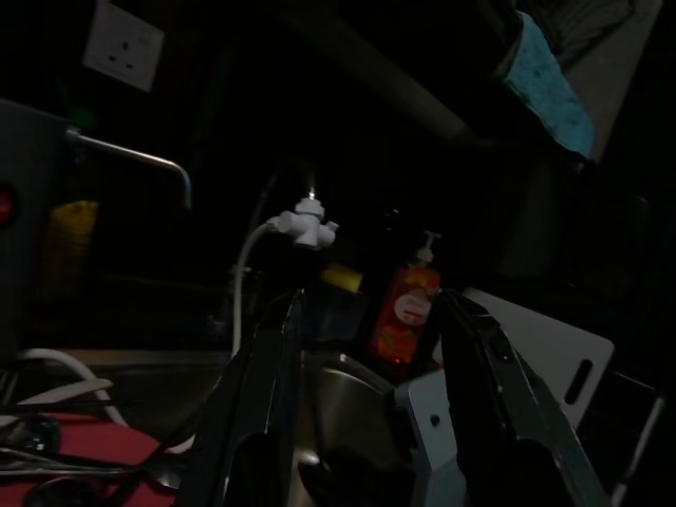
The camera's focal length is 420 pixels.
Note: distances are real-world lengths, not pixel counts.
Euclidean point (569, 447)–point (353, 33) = 27 in.
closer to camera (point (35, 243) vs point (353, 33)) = Point (35, 243).
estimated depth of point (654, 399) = 27 in.
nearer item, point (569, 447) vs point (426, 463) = Point (569, 447).
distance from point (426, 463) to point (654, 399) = 27 in.
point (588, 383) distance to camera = 28 in.
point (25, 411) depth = 13 in.
